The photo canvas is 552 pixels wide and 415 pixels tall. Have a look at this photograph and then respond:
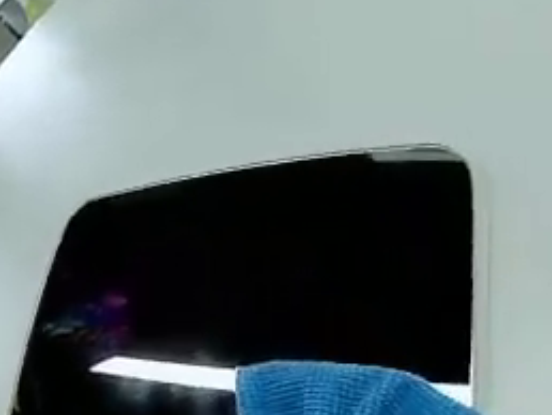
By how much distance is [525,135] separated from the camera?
0.169 m

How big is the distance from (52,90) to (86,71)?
0.057 metres

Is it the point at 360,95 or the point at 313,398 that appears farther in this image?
the point at 360,95

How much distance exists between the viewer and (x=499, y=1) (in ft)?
0.762

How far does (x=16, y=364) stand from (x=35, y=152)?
0.694ft

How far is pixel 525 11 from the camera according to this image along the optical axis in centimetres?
21.9

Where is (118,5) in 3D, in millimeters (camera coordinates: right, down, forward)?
(-207, -276, 529)

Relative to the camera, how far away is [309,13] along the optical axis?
11.52 inches

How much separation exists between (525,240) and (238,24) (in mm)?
264

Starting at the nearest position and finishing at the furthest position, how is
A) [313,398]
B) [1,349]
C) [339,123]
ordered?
[313,398] < [339,123] < [1,349]

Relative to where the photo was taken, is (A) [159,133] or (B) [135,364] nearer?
(B) [135,364]

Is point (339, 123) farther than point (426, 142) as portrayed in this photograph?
Yes

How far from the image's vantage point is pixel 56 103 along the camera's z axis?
1.351 ft

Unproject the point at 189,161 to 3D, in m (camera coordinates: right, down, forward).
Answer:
(-0.047, -0.026, 0.245)

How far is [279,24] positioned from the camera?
0.299 metres

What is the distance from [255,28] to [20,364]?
0.265 meters

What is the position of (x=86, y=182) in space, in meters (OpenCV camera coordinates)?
(-0.127, -0.022, 0.287)

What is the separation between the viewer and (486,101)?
18.8cm

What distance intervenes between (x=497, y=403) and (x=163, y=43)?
0.360 meters

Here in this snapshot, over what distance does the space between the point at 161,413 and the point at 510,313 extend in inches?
5.36

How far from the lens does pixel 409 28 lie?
241 millimetres

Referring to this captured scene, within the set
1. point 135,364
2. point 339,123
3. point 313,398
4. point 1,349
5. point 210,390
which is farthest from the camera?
point 1,349

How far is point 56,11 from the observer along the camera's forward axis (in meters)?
0.789
